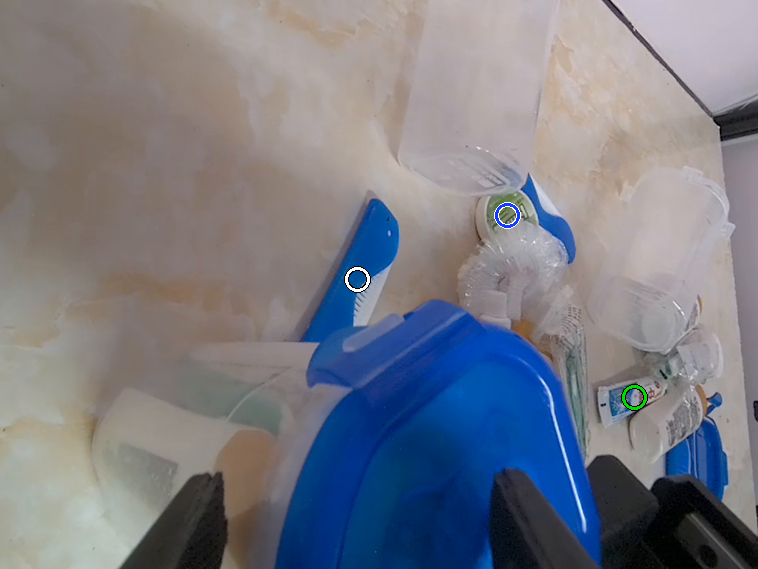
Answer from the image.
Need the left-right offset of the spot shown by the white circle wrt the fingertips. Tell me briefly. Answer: Probably 0.3 cm right.
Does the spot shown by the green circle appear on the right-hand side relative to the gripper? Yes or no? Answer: yes
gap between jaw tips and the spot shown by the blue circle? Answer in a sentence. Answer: The fingertips are 28.0 cm from the spot shown by the blue circle.
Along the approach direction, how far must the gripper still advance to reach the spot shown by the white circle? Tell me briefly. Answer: The spot shown by the white circle: 16.0 cm.
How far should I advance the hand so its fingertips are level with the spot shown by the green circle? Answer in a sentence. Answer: I'd say 26.0 cm.
